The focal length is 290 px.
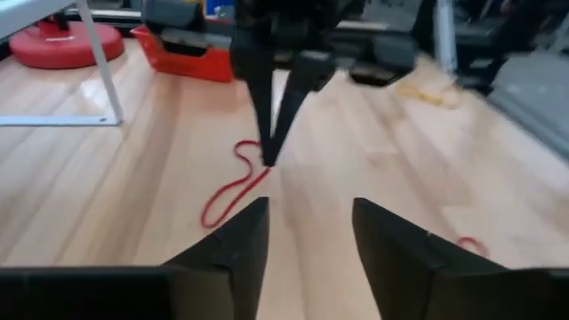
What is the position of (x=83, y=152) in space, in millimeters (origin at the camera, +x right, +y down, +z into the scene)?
(-201, -10, 281)

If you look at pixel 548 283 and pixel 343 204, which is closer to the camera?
pixel 548 283

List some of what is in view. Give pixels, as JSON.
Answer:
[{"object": "red rubber band", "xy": [259, 171]}]

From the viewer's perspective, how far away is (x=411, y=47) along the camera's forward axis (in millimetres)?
194

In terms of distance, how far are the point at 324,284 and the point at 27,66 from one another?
1.673 feet

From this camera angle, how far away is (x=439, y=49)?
1.797 ft

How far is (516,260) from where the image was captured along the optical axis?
222 mm

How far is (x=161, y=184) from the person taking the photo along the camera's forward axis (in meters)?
0.26

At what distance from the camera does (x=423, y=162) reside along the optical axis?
31.0 centimetres

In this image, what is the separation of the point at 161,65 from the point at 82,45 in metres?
0.12

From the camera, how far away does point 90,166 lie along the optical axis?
0.27 metres

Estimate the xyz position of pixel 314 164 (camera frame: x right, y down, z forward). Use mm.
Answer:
(28, 2, 293)

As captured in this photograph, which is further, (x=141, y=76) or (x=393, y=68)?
(x=141, y=76)

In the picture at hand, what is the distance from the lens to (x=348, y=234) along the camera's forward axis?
0.756 ft

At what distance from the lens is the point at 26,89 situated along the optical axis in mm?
365

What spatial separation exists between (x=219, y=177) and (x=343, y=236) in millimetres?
124

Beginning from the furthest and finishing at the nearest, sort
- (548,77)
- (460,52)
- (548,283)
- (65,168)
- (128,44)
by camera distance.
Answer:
1. (548,77)
2. (460,52)
3. (128,44)
4. (65,168)
5. (548,283)

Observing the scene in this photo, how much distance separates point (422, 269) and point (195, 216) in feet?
0.66
